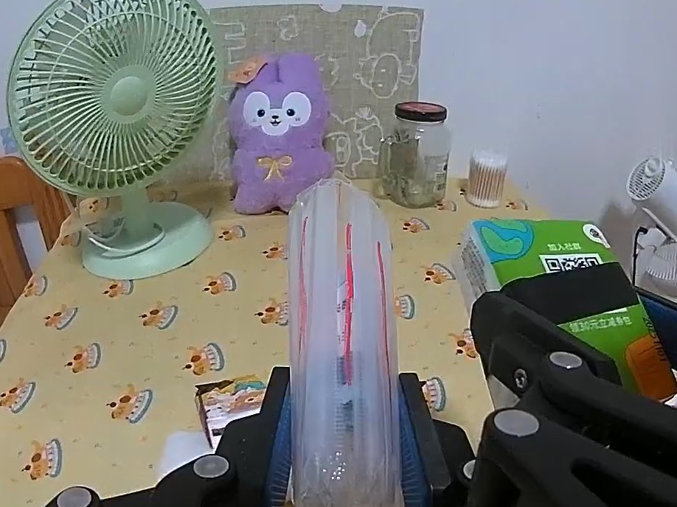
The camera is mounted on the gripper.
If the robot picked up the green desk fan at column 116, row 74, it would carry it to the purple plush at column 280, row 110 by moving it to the right in the frame.
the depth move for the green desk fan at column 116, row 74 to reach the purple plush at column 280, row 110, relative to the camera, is farther
